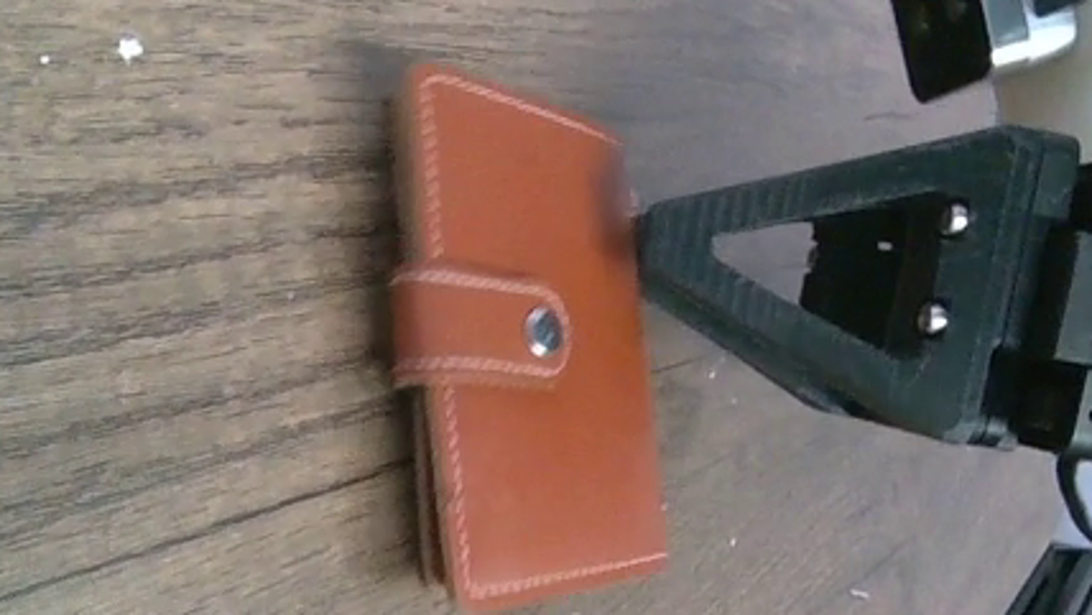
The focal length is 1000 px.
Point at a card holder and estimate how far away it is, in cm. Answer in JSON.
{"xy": [519, 353], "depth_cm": 19.8}
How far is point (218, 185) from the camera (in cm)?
17.1
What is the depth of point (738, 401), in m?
0.307
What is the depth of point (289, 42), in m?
0.187
